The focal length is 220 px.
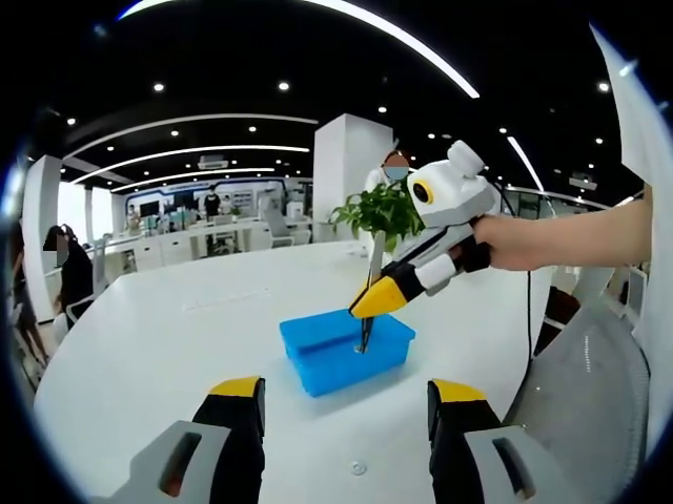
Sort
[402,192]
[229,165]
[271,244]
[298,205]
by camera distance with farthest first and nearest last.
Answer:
[229,165], [298,205], [271,244], [402,192]

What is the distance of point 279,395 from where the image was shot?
9.53 inches

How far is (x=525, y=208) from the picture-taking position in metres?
3.944

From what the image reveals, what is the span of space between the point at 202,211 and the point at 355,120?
3.821 meters

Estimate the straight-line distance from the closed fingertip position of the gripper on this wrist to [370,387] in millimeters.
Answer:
177

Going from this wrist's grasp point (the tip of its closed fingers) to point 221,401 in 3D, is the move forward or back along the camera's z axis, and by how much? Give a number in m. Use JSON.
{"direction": "back", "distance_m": 0.042}

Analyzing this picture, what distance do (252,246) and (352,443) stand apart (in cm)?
280.8

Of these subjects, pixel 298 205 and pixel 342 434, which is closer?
pixel 342 434

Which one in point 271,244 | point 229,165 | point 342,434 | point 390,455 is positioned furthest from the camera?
point 229,165

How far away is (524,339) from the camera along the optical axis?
0.336m

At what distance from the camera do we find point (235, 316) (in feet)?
1.412

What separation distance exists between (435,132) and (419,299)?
3.921m

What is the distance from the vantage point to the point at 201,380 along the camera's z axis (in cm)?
23.9

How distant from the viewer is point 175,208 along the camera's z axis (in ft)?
12.111

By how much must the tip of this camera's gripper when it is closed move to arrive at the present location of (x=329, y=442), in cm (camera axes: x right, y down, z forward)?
(-2.3, 11.7, 6.6)

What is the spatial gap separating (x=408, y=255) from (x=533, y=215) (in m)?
5.814

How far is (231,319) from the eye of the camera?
417 millimetres

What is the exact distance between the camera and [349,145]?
2798 mm

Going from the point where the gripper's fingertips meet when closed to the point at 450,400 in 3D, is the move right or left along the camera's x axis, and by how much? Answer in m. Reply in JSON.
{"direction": "right", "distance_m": 0.041}

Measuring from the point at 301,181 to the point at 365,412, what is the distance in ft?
17.648

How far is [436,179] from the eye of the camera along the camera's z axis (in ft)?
0.598

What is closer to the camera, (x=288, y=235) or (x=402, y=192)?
(x=402, y=192)

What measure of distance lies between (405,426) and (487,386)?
0.141 metres

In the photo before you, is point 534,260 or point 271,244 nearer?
point 534,260

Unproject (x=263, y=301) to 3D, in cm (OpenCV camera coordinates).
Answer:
(-20.7, 6.8, 51.0)

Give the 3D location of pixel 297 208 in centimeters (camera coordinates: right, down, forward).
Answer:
(-80.7, -102.6, 331.0)

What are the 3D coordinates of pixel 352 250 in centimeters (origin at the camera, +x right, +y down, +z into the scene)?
(2.1, -11.5, 109.2)
